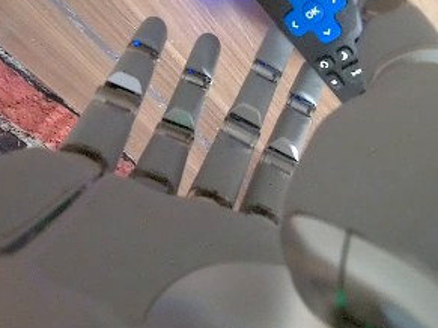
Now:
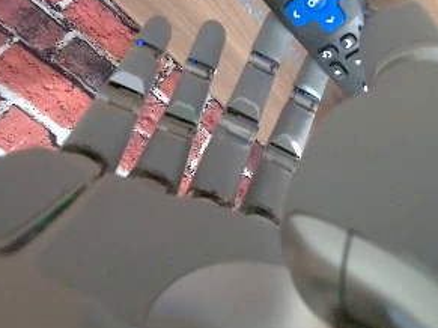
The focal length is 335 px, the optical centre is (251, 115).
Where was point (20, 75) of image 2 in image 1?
out of view
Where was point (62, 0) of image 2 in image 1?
out of view
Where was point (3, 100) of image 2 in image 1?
out of view
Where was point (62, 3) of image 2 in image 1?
out of view
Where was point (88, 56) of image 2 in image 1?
out of view
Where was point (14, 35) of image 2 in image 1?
out of view
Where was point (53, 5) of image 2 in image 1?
out of view
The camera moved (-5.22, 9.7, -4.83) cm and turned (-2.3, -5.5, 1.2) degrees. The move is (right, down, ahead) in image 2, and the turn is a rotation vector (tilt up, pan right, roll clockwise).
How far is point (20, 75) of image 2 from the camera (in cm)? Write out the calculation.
In image 1: out of view, so can't triangulate
Estimated depth ≈ 48.7 cm
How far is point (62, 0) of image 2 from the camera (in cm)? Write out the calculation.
In image 1: out of view, so can't triangulate
Estimated depth ≈ 53.5 cm
